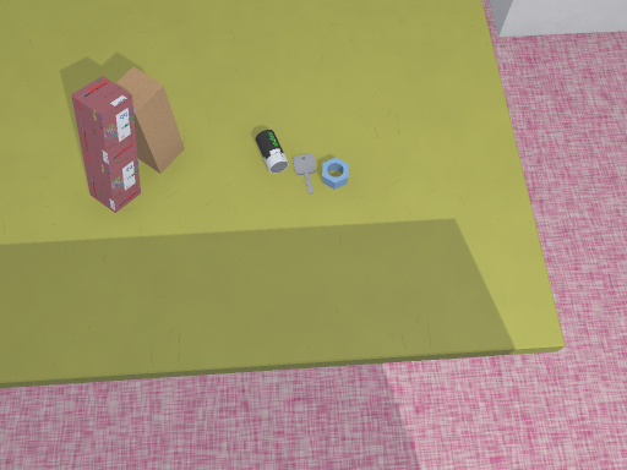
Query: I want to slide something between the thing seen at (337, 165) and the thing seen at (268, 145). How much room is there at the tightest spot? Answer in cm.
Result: 4.3
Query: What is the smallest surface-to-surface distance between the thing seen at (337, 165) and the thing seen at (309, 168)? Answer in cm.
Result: 0.8
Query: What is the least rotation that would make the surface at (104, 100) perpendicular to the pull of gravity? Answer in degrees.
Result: 15
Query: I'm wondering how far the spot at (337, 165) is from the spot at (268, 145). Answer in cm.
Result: 9.0
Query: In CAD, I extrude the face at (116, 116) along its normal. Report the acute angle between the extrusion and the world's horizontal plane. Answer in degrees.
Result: 0
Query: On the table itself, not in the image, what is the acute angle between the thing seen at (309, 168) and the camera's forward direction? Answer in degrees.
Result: 11
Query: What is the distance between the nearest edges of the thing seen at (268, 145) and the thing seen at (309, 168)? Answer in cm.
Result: 0.9
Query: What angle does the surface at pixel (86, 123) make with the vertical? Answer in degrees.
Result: 15
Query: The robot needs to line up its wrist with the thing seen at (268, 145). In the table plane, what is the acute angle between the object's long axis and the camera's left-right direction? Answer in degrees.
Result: 67
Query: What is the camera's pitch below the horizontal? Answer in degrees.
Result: 65
